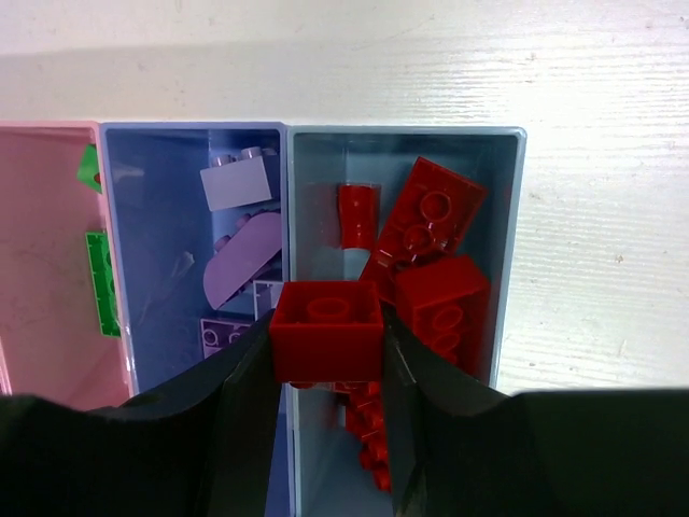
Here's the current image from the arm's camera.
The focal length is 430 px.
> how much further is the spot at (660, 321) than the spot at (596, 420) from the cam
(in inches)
The spot at (660, 321) sits 6.3 inches further back.
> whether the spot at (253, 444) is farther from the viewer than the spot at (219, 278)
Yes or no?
no
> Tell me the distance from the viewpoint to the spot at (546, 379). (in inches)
Its depth is about 8.4 inches.
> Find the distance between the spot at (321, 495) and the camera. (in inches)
The depth is 7.6 inches.
